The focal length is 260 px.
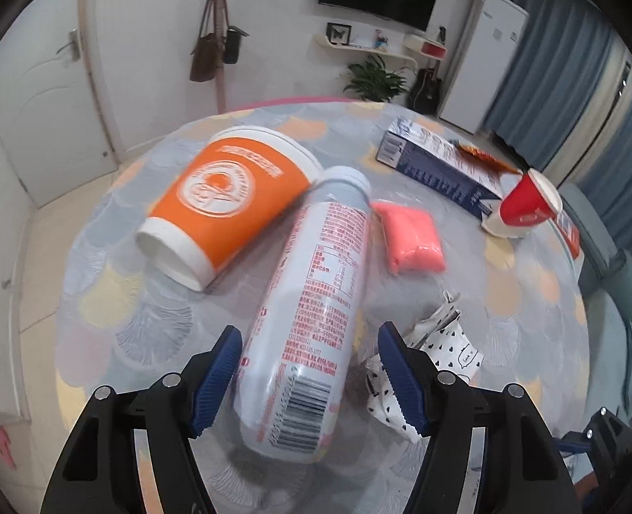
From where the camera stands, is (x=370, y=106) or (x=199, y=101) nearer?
(x=370, y=106)

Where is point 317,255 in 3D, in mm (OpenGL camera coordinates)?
(1, 1, -118)

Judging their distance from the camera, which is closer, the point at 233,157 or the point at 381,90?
the point at 233,157

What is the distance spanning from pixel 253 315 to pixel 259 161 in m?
0.095

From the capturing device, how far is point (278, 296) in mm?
108

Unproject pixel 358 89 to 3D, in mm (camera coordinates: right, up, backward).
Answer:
(332, 1295, -1659)

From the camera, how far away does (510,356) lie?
5.91 inches

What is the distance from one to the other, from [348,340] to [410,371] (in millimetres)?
34

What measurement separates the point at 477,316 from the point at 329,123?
0.806 feet

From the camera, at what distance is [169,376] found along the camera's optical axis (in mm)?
69

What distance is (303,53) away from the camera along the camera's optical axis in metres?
1.308

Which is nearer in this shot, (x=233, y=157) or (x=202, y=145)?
(x=233, y=157)

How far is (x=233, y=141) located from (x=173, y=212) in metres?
0.073

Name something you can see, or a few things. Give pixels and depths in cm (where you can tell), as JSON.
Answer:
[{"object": "pink coat stand", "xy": [220, 93], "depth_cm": 113.0}, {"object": "white fridge", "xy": [488, 60]}, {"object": "guitar", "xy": [426, 93], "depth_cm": 199.2}, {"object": "white door", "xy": [42, 114]}, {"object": "potted plant", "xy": [374, 79], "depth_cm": 153.4}]

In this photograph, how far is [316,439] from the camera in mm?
79

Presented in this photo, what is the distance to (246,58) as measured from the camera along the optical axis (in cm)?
116.3

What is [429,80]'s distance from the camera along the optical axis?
1.881 meters

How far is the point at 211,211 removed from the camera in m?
0.126
